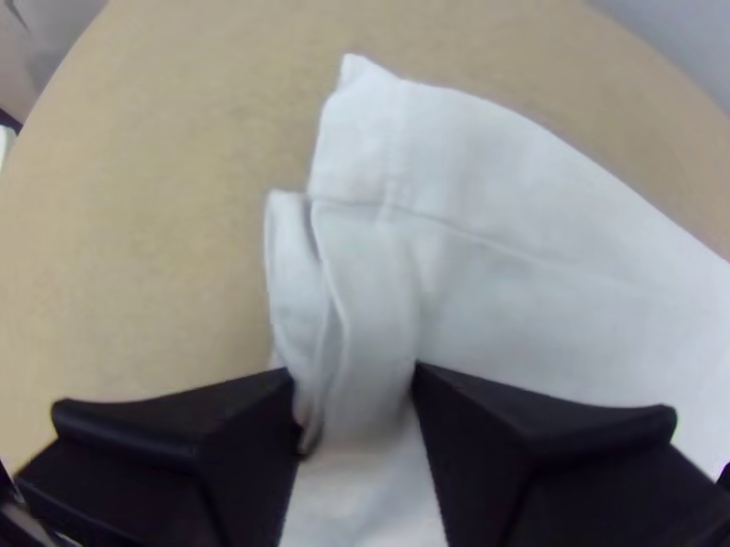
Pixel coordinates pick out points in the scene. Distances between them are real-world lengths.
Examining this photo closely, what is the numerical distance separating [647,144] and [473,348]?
0.16 meters

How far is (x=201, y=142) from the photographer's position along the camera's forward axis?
13.1cm

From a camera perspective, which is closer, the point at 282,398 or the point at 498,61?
the point at 282,398

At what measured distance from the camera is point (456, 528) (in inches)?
2.53

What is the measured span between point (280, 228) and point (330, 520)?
0.357ft

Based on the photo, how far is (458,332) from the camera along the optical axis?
11.7 cm

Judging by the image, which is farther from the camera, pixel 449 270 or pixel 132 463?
pixel 449 270

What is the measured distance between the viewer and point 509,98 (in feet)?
0.45

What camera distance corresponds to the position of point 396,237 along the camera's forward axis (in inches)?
4.70

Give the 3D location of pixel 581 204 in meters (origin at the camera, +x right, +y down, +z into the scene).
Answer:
(0.090, -0.029, 0.123)

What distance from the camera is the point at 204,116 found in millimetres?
133

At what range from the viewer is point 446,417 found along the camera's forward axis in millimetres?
76

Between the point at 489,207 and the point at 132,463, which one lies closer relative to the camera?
the point at 132,463

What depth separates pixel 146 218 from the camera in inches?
4.91

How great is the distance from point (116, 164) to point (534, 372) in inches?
7.94

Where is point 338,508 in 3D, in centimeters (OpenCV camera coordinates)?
(-0.9, 8.4, 10.4)

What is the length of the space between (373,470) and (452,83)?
0.16 m

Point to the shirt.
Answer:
[479,263]
